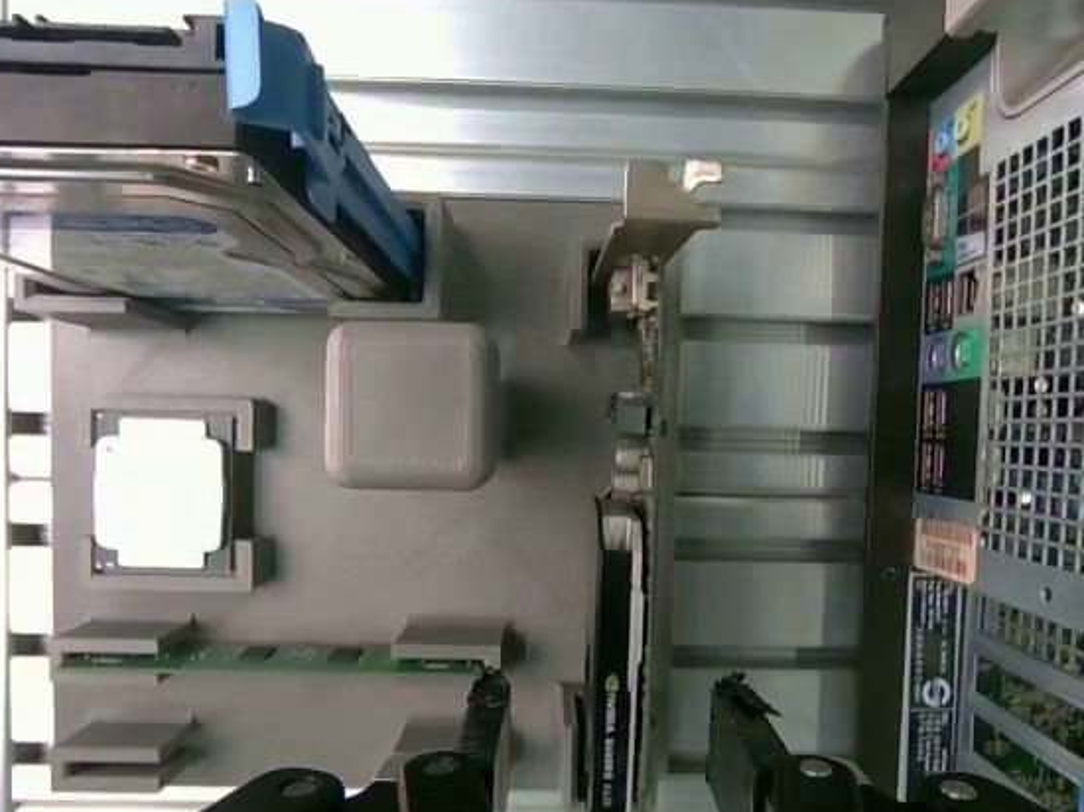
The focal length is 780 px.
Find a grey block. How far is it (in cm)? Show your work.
Pixel: (428, 637)
Opposite edges: (401, 634), (507, 645)
Size in pixels = sqrt((507 - 401)^2 + (645 - 634)^2) = 107 px
Actual size: about 3.7 cm
Depth = focal length * actual size / size in pixels = 780 * 3.7 / 107 = 27.0 cm
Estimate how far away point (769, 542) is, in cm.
28.2
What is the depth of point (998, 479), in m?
0.22
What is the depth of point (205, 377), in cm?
26.8
